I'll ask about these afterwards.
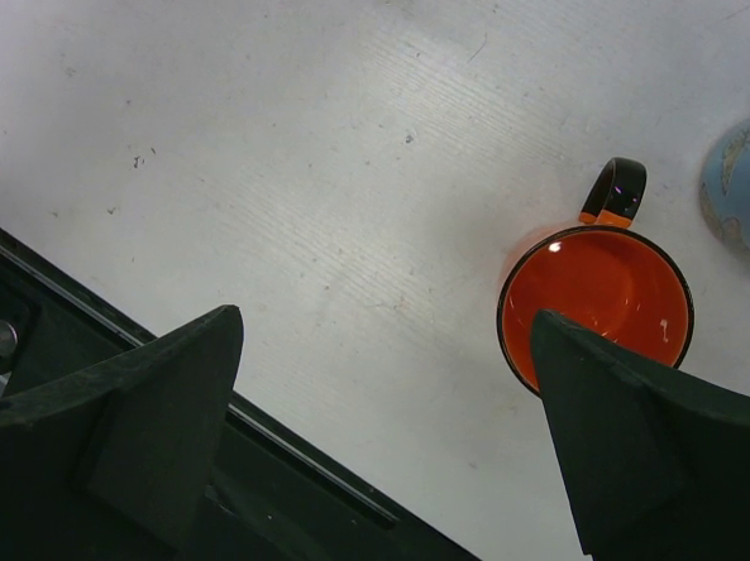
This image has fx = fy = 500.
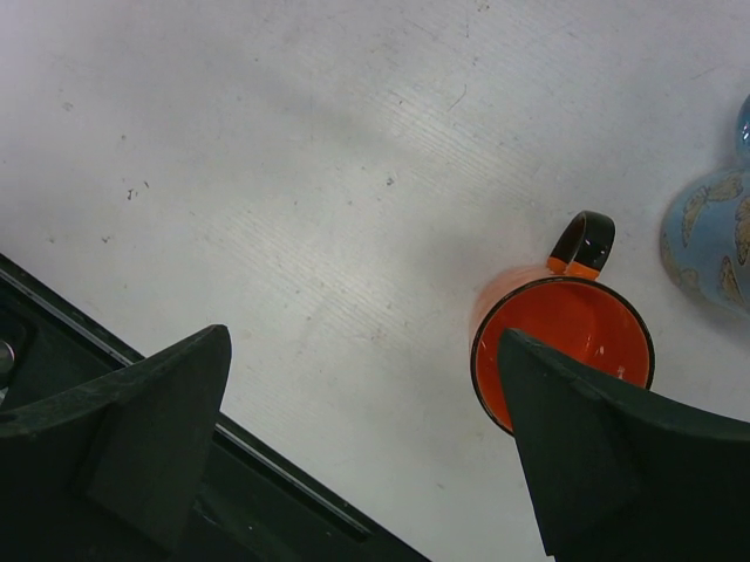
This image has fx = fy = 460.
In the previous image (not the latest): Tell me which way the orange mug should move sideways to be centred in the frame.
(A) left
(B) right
(A) left

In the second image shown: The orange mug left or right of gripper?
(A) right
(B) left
(A) right

